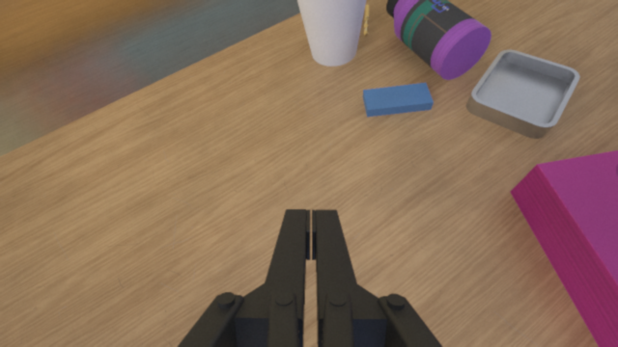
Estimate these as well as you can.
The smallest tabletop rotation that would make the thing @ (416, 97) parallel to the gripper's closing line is 4°.
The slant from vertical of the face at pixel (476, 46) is 0°.
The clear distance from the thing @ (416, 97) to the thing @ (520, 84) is 1.3 inches.
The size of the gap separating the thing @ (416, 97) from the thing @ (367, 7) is 3.8 inches.
